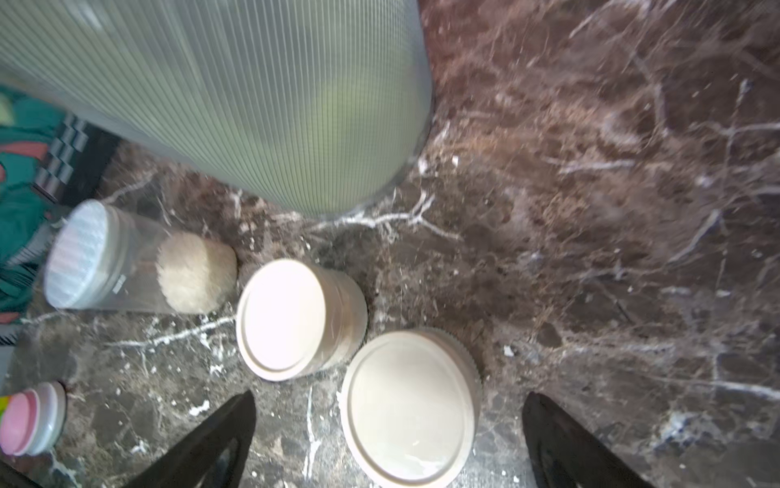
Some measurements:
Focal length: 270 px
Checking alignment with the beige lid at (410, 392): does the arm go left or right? right
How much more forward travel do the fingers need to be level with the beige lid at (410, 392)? 4 cm
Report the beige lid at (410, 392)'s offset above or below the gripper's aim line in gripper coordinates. down: 5 cm
